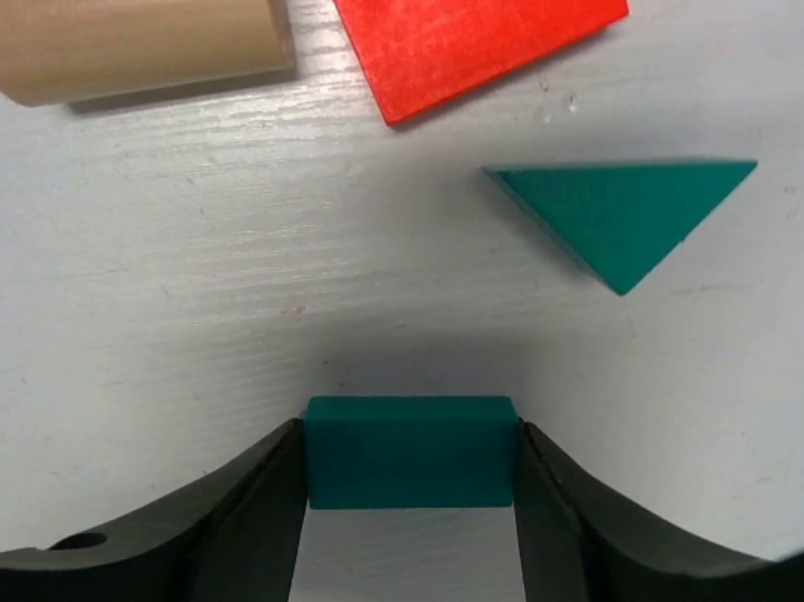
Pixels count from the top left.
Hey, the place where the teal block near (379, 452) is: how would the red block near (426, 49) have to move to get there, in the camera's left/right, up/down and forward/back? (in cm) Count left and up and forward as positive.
(+1.1, -7.8, +2.8)
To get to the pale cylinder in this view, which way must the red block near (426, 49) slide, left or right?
left
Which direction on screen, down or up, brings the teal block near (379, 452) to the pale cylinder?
up
